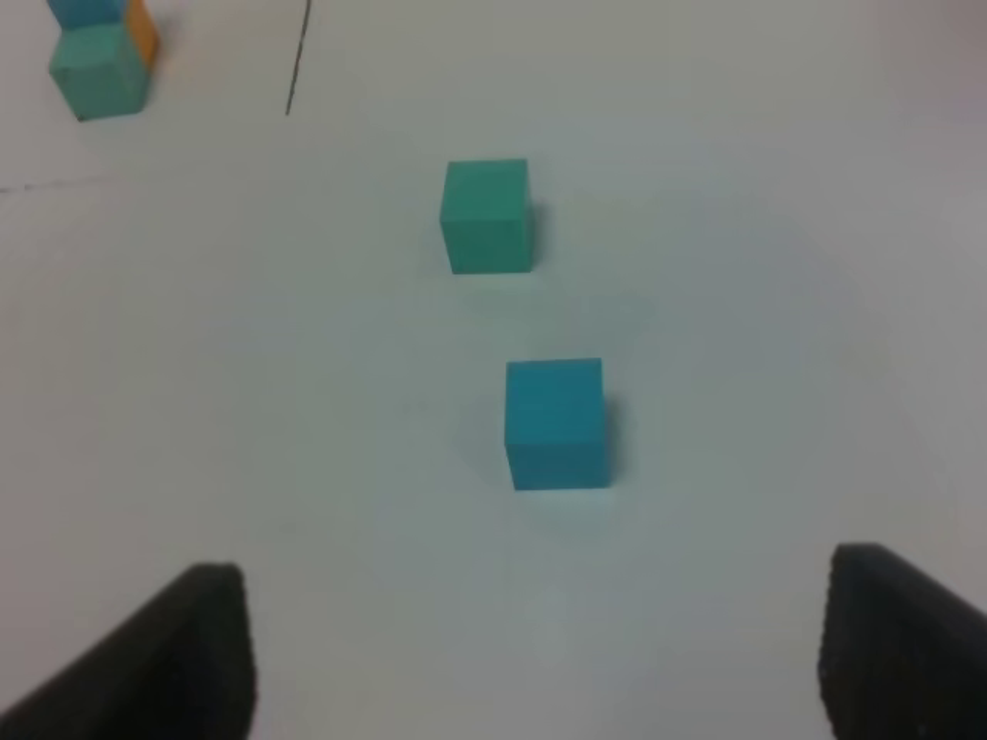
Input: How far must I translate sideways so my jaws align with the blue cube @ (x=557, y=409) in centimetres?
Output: 2 cm to the right
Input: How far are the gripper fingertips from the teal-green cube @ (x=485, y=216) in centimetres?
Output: about 32 cm
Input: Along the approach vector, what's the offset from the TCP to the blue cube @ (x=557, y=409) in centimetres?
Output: about 22 cm
